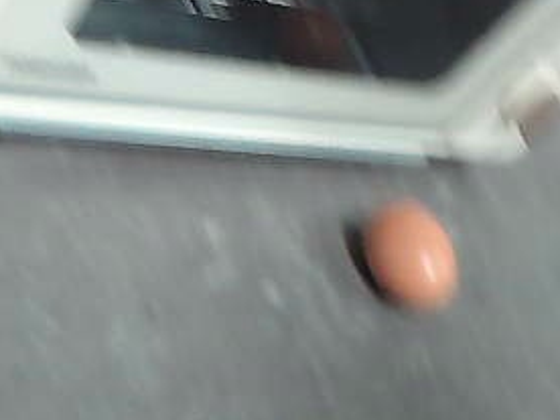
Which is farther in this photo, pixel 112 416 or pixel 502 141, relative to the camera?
pixel 502 141

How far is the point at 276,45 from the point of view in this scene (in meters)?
0.43

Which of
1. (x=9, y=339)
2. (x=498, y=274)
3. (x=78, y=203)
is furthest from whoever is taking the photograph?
(x=498, y=274)

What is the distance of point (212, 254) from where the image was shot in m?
0.45

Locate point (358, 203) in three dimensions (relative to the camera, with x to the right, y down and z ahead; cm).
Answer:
(4.4, -0.3, 53.5)

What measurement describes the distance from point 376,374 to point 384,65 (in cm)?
15.5

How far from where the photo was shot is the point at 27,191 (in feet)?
1.34

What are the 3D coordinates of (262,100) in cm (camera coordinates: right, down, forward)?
(-0.9, -5.5, 46.2)

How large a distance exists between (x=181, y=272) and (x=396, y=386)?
0.398ft

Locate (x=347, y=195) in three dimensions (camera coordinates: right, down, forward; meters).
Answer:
(0.039, -0.008, 0.534)

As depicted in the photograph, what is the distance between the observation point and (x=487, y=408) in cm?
48.3

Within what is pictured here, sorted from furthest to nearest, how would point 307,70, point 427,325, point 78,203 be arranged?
point 427,325
point 307,70
point 78,203

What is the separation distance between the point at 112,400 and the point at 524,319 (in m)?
0.28

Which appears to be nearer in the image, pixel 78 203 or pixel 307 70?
pixel 78 203

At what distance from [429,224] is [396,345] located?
69 mm

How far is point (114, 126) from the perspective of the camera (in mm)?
430

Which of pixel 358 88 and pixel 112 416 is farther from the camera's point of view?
pixel 358 88

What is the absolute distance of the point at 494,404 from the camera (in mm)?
488

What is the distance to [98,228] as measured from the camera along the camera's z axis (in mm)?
418

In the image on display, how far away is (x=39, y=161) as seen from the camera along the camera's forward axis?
1.391 ft

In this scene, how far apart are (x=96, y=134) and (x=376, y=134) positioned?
0.17m

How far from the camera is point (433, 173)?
0.59 metres

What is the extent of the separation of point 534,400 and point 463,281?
7.6 cm
